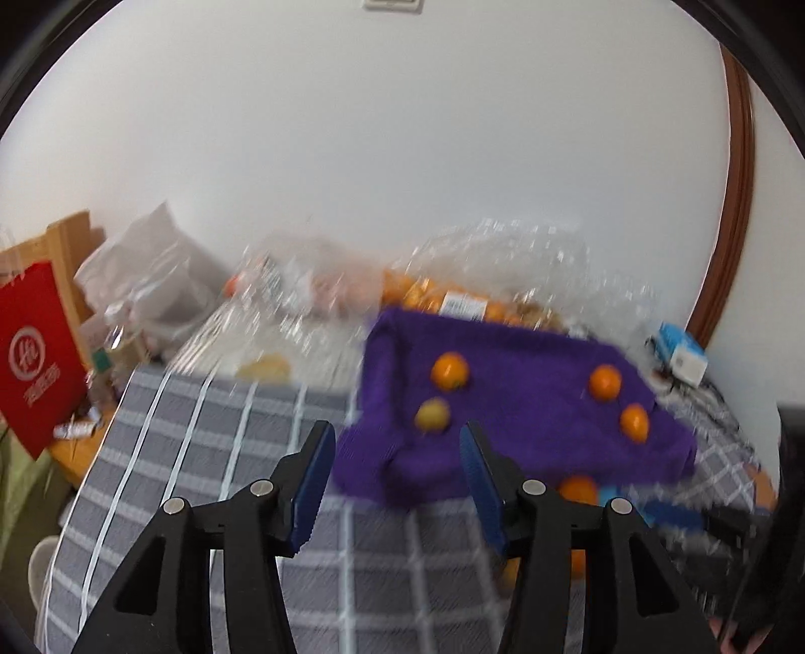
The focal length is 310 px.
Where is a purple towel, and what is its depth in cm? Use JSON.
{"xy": [527, 394], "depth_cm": 30.0}
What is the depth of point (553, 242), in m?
0.436
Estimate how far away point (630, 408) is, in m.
0.259
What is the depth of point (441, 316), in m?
0.348
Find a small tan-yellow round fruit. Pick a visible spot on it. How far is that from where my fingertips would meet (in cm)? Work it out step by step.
Where the fingertips would meet: at (396, 429), depth ≈ 13.1 cm
Small tan-yellow round fruit: at (434, 412), depth ≈ 23.4 cm
Forward = object depth - fingertip depth = 23.4 - 13.1 = 10.3 cm
Right of the fingertips ≈ 2.9 cm
Down from the fingertips ≈ 1.4 cm
Straight-line distance = sqrt(forward^2 + right^2 + down^2) = sqrt(10.3^2 + 2.9^2 + 1.4^2) = 10.8 cm
